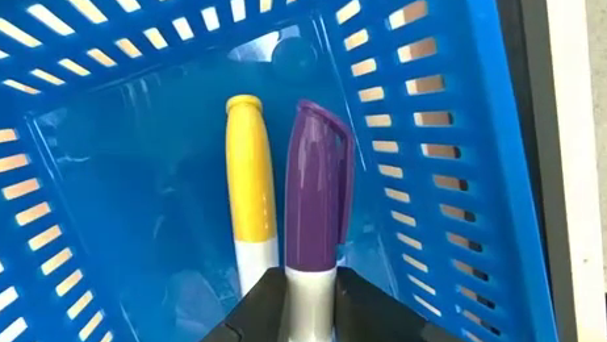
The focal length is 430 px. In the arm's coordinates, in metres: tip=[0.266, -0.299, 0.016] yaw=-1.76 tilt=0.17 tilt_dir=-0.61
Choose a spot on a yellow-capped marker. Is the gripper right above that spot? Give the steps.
Yellow-capped marker: at (250, 167)
Going straight down, the gripper lands at: (309, 281)
Gap right in the picture ≈ -0.014 m
Gap up in the picture ≈ 0.028 m
Picture right, in the arm's axes = (cos(yaw), sin(yaw)) = (cos(-1.76), sin(-1.76)) = (-0.188, -0.982)
Picture up, in the arm's axes = (-sin(yaw), cos(yaw)) = (0.982, -0.188)
Move = gap right × picture right + gap up × picture up = -0.014 × (-0.188, -0.982) + 0.028 × (0.982, -0.188) = (0.030, 0.008) m
Target = tip + move = (0.266, -0.299) + (0.030, 0.008) = (0.296, -0.291) m
Length of the move = √(0.030² + 0.008²) = 0.031 m
Lined up (within 0.02 m)? 0.031 ≥ 0.02, so no
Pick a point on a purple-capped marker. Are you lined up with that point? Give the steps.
Purple-capped marker: at (313, 194)
Going straight down, the gripper lands at: (309, 281)
Gap right in the picture ≈ 0.000 m
Gap up in the picture ≈ 0.023 m
Picture right, in the arm's axes = (cos(yaw), sin(yaw)) = (cos(-1.76), sin(-1.76)) = (-0.188, -0.982)
Picture up, in the arm's axes = (-sin(yaw), cos(yaw)) = (0.982, -0.188)
Move = gap right × picture right + gap up × picture up = 0.000 × (-0.188, -0.982) + 0.023 × (0.982, -0.188) = (0.023, -0.004) m
Target = tip + move = (0.266, -0.299) + (0.023, -0.004) = (0.289, -0.303) m
Length of the move = √(0.023² + (-0.004)²) = 0.023 m
Lined up (within 0.02 m)? 0.023 ≥ 0.02, so no
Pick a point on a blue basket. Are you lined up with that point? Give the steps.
Blue basket: at (4, 141)
Going straight down, the gripper lands at: (309, 281)
Gap right in the picture ≈ -0.078 m
Gap up in the picture ≈ 0.035 m
Picture right, in the arm's axes = (cos(yaw), sin(yaw)) = (cos(-1.76), sin(-1.76)) = (-0.188, -0.982)
Picture up, in the arm's axes = (-sin(yaw), cos(yaw)) = (0.982, -0.188)
Move = gap right × picture right + gap up × picture up = -0.078 × (-0.188, -0.982) + 0.035 × (0.982, -0.188) = (0.049, 0.070) m
Target = tip + move = (0.266, -0.299) + (0.049, 0.070) = (0.315, -0.229) m
Length of the move = √(0.049² + 0.070²) = 0.085 m
Lined up (within 0.02 m)? 0.085 ≥ 0.02, so no
